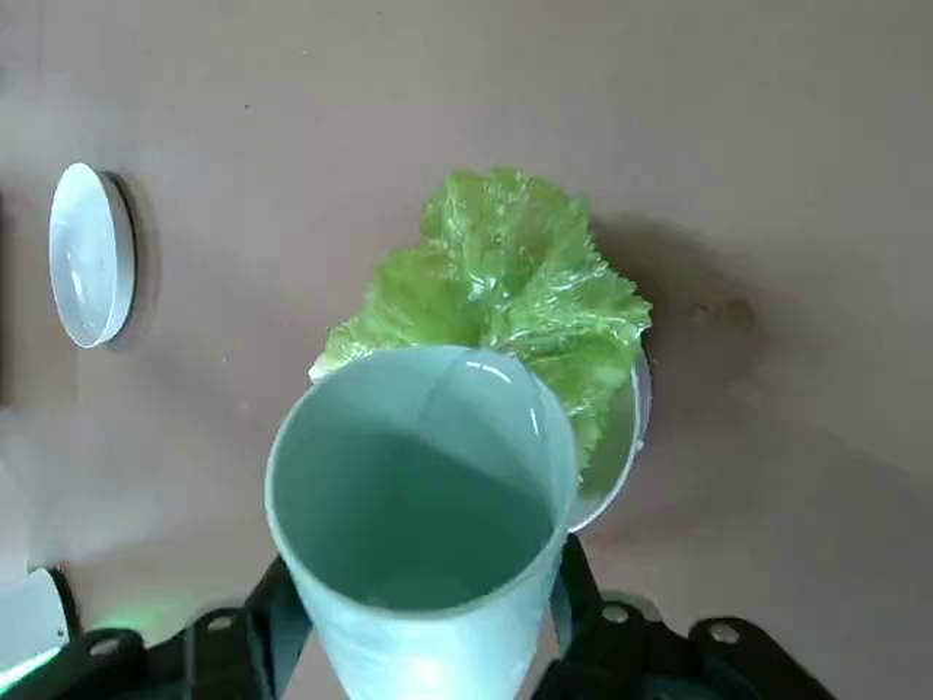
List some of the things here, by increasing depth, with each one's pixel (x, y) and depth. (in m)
white bowl: [611, 461]; 0.207 m
green lettuce leaf: [506, 261]; 0.215 m
small white dish: [92, 257]; 0.588 m

